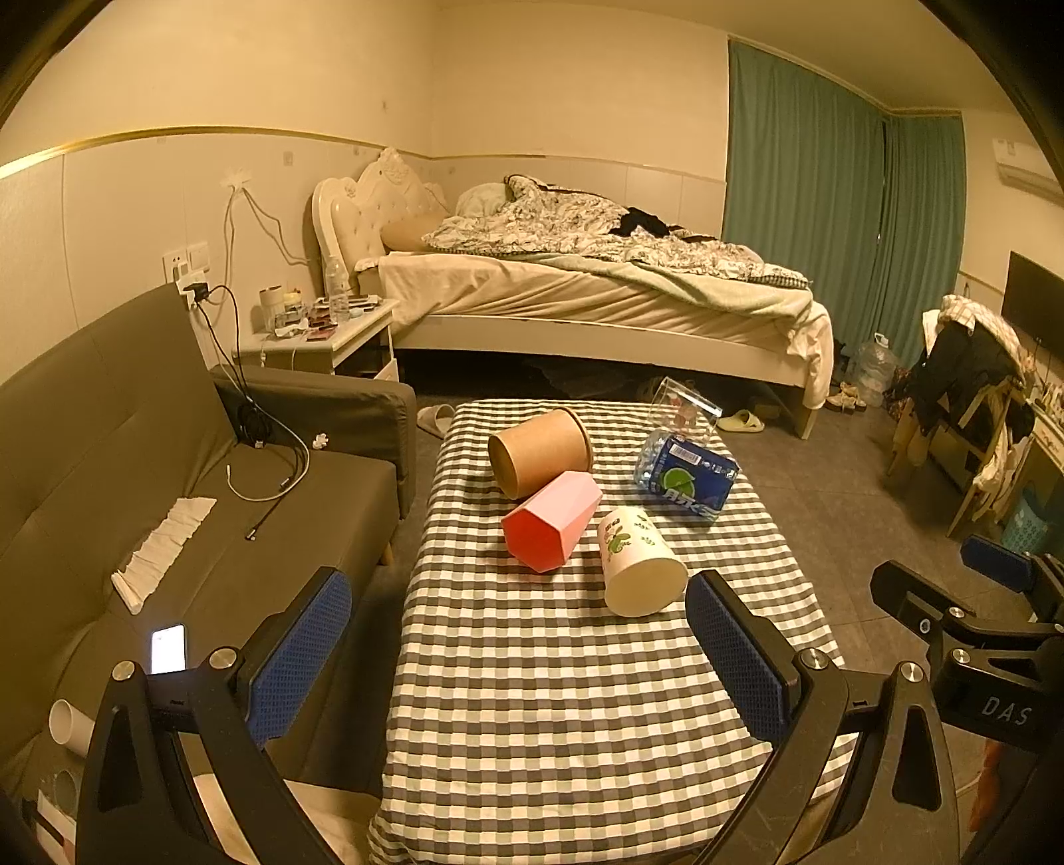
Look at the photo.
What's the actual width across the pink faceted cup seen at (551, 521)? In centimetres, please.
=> 5.8 centimetres
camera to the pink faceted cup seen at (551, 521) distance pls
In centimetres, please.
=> 33.8 centimetres
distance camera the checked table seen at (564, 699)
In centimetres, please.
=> 26.4 centimetres
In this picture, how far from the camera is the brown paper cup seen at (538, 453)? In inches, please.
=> 16.2 inches
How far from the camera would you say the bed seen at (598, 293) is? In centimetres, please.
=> 137.0 centimetres
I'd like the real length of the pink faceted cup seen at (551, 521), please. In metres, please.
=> 0.107 metres
